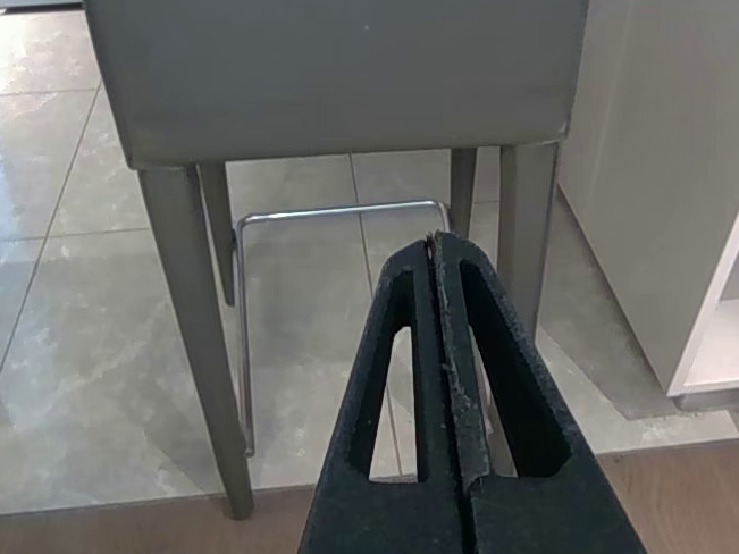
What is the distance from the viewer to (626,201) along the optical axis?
1080 mm

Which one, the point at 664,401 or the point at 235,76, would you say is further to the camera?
the point at 664,401

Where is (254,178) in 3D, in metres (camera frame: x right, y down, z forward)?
(-0.249, -0.212, 1.586)

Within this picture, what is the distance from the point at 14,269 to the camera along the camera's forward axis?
1374 millimetres

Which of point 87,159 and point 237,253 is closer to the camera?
point 237,253

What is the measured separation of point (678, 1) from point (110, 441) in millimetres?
970

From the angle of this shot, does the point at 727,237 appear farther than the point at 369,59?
Yes

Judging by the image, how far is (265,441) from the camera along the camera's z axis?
1.082 meters

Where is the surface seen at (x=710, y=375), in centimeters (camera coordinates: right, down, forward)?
(46.2, 13.3, 98.8)

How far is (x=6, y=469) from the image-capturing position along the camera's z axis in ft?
3.450

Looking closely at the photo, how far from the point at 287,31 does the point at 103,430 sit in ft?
2.481

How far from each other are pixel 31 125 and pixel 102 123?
0.566ft

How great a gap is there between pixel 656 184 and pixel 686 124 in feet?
0.355

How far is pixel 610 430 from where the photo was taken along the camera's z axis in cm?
107.9

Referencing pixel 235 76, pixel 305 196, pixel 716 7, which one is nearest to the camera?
pixel 235 76

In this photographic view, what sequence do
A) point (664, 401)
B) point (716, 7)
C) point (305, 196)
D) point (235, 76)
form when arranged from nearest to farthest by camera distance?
1. point (235, 76)
2. point (716, 7)
3. point (664, 401)
4. point (305, 196)

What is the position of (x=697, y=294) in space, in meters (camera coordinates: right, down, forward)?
(0.400, 0.022, 0.891)

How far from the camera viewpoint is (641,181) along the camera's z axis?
1.020 m

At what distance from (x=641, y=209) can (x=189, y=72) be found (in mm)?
693

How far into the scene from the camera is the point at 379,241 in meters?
1.417

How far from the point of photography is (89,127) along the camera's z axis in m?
1.755

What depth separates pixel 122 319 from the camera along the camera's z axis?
1275 millimetres

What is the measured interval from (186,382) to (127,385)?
94 mm
